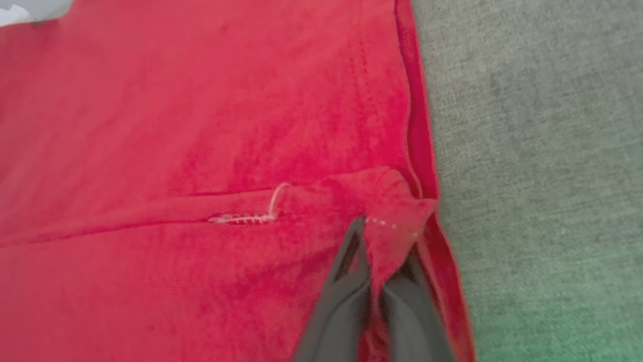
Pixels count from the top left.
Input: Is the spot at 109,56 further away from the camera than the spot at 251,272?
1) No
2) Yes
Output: 2
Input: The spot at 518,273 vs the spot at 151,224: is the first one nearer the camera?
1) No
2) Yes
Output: 2
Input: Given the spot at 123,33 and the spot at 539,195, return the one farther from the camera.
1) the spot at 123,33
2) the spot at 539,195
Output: 1
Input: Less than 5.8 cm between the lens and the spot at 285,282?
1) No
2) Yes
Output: 1
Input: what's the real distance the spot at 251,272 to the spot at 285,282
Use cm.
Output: 1.1 cm
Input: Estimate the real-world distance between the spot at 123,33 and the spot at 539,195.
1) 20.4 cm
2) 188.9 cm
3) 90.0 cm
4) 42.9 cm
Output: 1
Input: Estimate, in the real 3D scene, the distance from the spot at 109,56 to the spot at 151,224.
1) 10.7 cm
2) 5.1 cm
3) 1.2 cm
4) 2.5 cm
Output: 1
